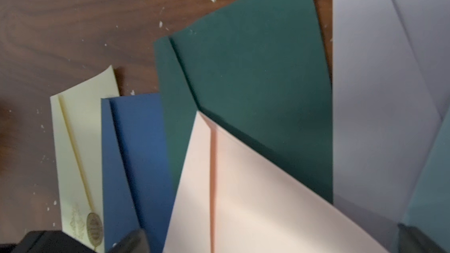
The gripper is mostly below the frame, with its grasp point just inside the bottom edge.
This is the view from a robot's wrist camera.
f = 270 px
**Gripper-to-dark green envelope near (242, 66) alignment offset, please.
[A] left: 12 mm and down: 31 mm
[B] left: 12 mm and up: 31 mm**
B

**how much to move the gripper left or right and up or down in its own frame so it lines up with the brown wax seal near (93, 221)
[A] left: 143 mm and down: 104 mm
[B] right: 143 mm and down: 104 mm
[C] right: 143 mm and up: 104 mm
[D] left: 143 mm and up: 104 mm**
A

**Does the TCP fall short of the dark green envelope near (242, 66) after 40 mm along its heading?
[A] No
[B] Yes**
B

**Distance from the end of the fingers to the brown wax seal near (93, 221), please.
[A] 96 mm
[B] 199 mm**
B

